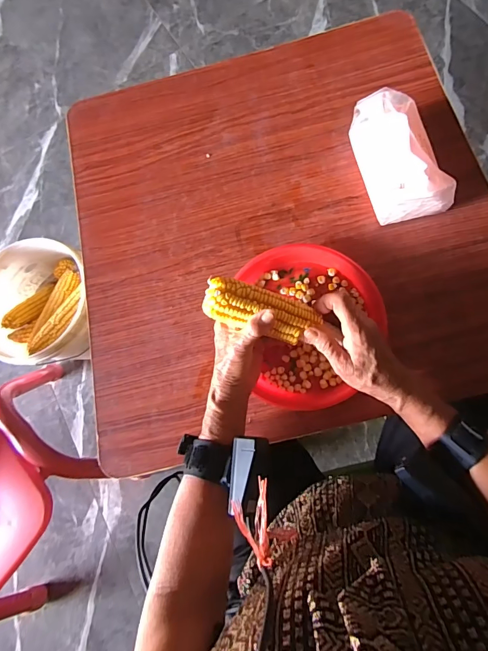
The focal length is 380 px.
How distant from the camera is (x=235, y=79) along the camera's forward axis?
562 mm

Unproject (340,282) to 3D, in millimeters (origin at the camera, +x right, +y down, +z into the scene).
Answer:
(128, -61, 494)

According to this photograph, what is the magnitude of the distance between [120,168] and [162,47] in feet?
2.964

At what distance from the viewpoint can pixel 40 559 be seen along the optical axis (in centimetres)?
93.7

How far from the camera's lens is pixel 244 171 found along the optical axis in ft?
1.802

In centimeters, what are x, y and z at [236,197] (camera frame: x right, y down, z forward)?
(-1.1, -19.4, 54.5)

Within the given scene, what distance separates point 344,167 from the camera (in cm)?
52.8

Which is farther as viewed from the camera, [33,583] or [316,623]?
[33,583]

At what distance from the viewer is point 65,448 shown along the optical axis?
985 millimetres

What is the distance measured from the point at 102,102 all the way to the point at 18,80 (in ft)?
2.954

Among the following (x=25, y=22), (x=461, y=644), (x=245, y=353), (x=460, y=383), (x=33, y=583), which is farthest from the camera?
(x=25, y=22)

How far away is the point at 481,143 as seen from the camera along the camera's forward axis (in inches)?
39.69

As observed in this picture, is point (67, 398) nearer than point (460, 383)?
No

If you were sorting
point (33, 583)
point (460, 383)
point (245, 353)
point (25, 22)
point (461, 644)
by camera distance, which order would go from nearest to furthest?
point (461, 644) → point (245, 353) → point (460, 383) → point (33, 583) → point (25, 22)

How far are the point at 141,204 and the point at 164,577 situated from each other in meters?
0.455

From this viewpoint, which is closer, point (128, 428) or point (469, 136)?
point (128, 428)

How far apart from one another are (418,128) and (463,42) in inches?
38.20

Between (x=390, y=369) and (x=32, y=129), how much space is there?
4.223ft

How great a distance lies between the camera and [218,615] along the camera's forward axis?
1.195 ft

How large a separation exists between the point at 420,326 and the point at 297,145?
31.5cm

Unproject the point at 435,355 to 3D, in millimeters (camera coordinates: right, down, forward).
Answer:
(239, 34, 474)

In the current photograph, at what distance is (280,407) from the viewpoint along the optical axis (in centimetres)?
48.0

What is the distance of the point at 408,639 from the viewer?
0.252 metres
